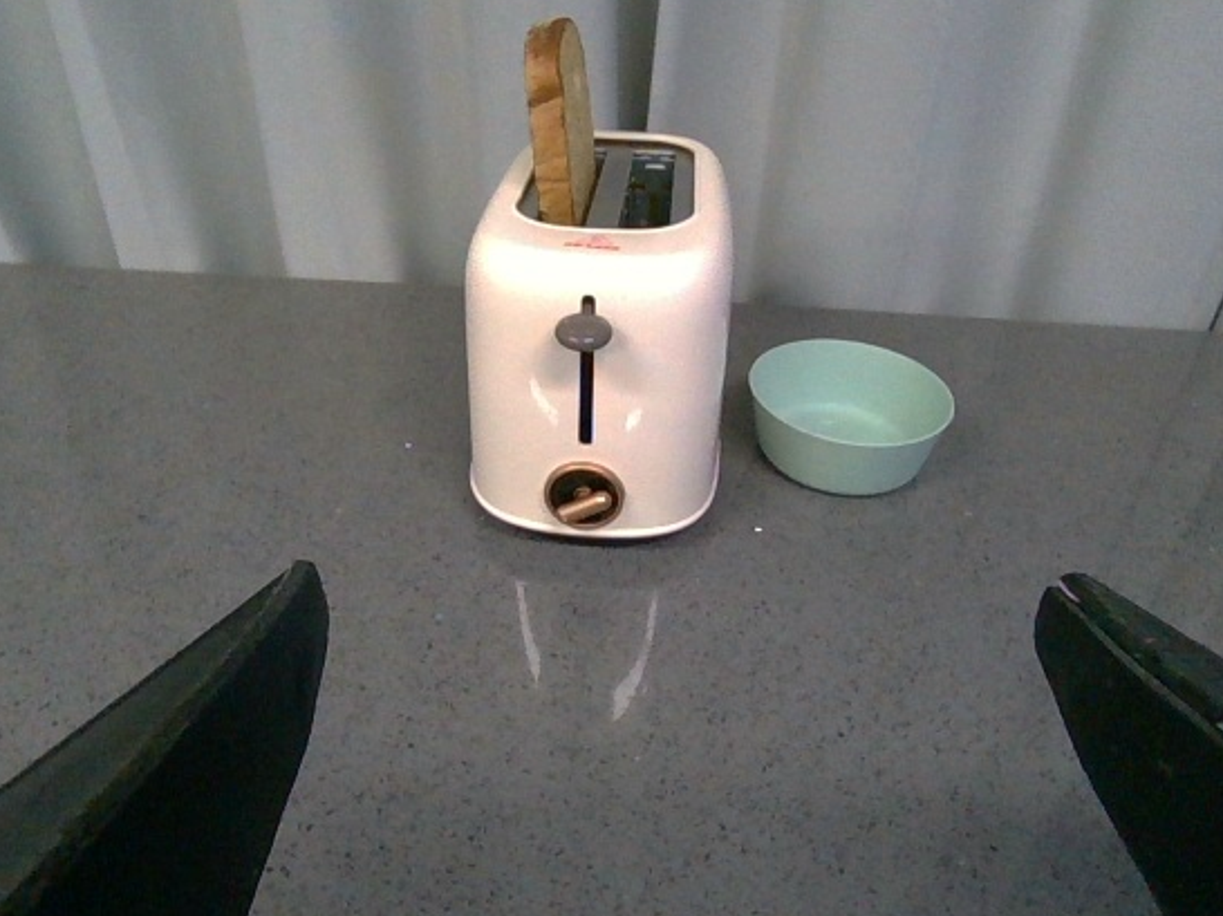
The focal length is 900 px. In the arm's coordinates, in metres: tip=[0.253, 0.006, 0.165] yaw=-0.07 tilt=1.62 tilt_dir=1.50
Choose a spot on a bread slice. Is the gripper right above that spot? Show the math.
Bread slice: pixel (558, 95)
Where the gripper would land: below the picture
Gap right in the picture ≈ -0.025 m
Gap up in the picture ≈ 0.367 m
Picture right, in the arm's axes = (cos(yaw), sin(yaw)) = (cos(-0.07), sin(-0.07)) = (0.998, -0.070)
Picture up, in the arm's axes = (-sin(yaw), cos(yaw)) = (0.070, 0.998)
Move = gap right × picture right + gap up × picture up = -0.025 × (0.998, -0.070) + 0.367 × (0.070, 0.998) = (0.001, 0.368) m
Goal = tip + move = (0.253, 0.006) + (0.001, 0.368) = (0.254, 0.374) m
Distance to move = √(0.001² + 0.368²) = 0.368 m
Lined up (within 0.02 m)? 0.368 ≥ 0.02, so no
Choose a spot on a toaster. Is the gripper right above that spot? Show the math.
Toaster: pixel (599, 321)
Where the gripper would land: below the picture
Gap right in the picture ≈ -0.004 m
Gap up in the picture ≈ 0.274 m
Picture right, in the arm's axes = (cos(yaw), sin(yaw)) = (cos(-0.07), sin(-0.07)) = (0.998, -0.070)
Picture up, in the arm's axes = (-sin(yaw), cos(yaw)) = (0.070, 0.998)
Move = gap right × picture right + gap up × picture up = -0.004 × (0.998, -0.070) + 0.274 × (0.070, 0.998) = (0.015, 0.274) m
Goal = tip + move = (0.253, 0.006) + (0.015, 0.274) = (0.268, 0.280) m
Distance to move = √(0.015² + 0.274²) = 0.274 m
Lined up (within 0.02 m)? 0.274 ≥ 0.02, so no
